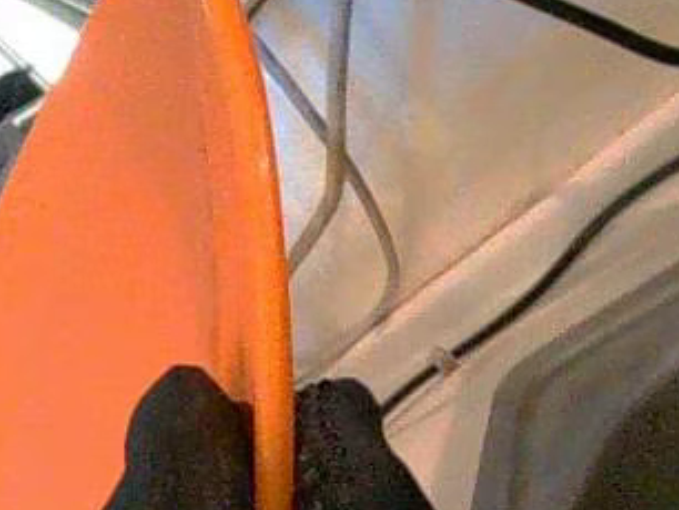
point 455,260 depth (from camera) ... 46.9 centimetres
viewer distance to point 7,504 ... 20.3 centimetres
point 156,207 camera depth ... 16.2 centimetres
